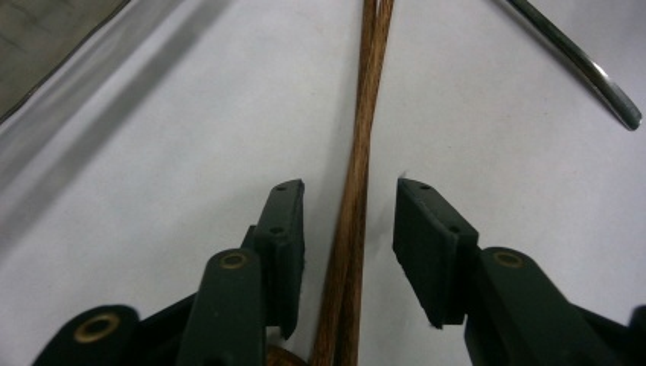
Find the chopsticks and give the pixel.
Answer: (351, 206)
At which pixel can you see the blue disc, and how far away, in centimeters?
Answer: I can't see the blue disc here.
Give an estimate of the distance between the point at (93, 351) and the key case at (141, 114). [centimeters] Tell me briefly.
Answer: I can't see the key case here.
